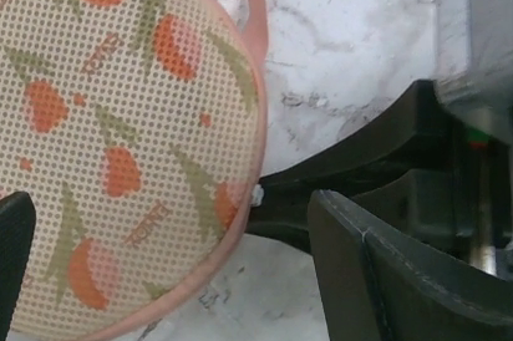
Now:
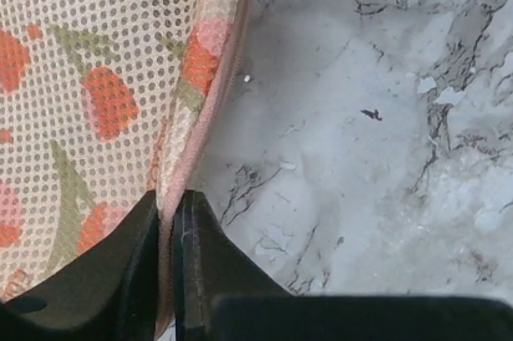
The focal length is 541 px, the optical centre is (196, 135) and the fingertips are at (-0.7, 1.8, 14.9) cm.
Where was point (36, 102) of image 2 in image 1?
[60, 149]
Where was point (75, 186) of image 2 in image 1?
[72, 219]
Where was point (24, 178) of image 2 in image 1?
[34, 202]
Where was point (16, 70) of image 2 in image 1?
[51, 119]
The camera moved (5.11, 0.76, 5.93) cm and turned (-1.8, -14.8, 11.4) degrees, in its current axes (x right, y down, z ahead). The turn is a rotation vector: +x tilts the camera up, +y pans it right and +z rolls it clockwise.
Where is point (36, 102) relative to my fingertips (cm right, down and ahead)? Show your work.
Same point in image 1: (60, 149)
Lens distortion: small
Corrected for the turn = (60, 149) rotated by (1.8, 14.8, -11.4) degrees = (205, 144)
Parallax in x = 205 − 36 = 169 px
Pixels from centre = 205 − 196 = 9 px
Depth = (focal length × move right − pixels from centre × move ahead) / parallax = (541 × 5.11 − 9 × 5.93) / 169 = (2764.51 − 53.37) / 169 = 2711.14 / 169 = 16.0 cm
Right of the camera = (x − centre x) × depth / focal length = (36 − 196) × 16.0 / 541 = -4.7 cm
Down from the camera = (y − centre y) × depth / focal length = (102 − 135) × 16.0 / 541 = -1.0 cm
From the fingertips = (right, down, depth) − fingertips = (-4.7, -1.0, 16.0) − (-0.7, 1.8, 14.9) = (-4.0, -2.8, 1.1) cm
Between the fingers? no
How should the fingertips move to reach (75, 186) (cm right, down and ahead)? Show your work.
Same point in image 1: (72, 219)
Lens distortion: small
Corrected for the turn = (72, 219) rotated by (1.8, 14.8, -11.4) degrees = (230, 209)
Parallax in x = 230 − 75 = 155 px
Pixels from centre = 230 − 196 = 34 px
Depth = (focal length × move right − pixels from centre × move ahead) / parallax = (541 × 5.11 − 34 × 5.93) / 155 = (2764.51 − 201.62) / 155 = 2562.89 / 155 = 16.5 cm
Right of the camera = (x − centre x) × depth / focal length = (75 − 196) × 16.5 / 541 = -3.7 cm
Down from the camera = (y − centre y) × depth / focal length = (186 − 135) × 16.5 / 541 = 1.6 cm
From the fingertips = (right, down, depth) − fingertips = (-3.7, 1.6, 16.5) − (-0.7, 1.8, 14.9) = (-3.0, -0.2, 1.6) cm
Between the fingers? maybe
